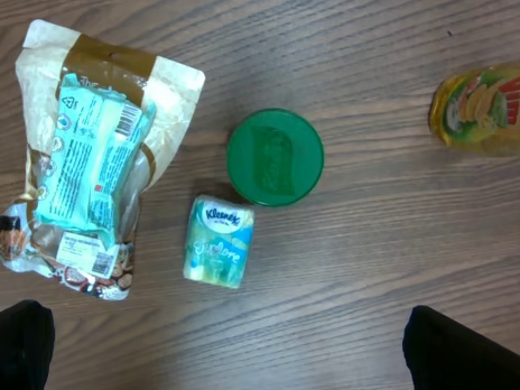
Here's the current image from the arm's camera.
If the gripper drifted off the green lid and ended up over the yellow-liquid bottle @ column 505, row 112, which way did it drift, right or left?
Right
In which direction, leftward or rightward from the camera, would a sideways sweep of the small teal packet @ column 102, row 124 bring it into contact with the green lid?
Rightward
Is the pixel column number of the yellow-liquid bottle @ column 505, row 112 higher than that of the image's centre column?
Yes
